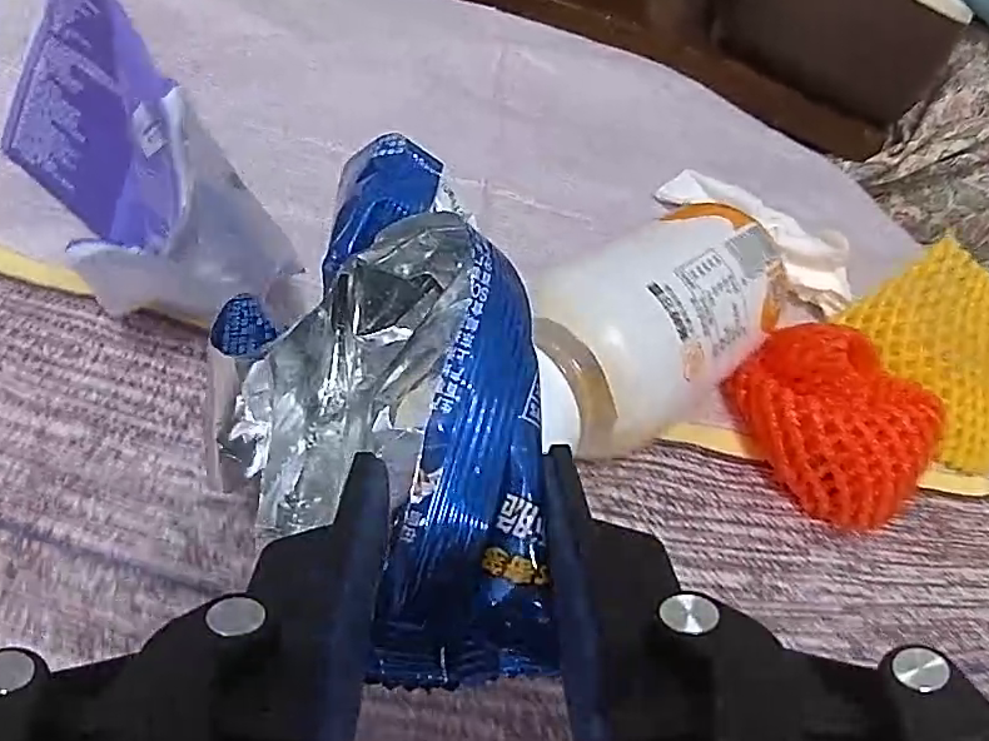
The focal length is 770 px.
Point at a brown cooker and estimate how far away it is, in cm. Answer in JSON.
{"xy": [838, 0], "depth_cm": 53.1}
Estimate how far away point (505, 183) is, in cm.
34.8
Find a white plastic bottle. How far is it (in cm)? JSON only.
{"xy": [651, 326], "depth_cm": 21.0}
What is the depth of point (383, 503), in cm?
11.2
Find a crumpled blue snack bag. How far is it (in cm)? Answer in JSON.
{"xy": [448, 339], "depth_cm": 13.4}
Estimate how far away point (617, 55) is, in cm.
49.6
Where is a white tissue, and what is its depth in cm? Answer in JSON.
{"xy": [813, 257], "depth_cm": 32.5}
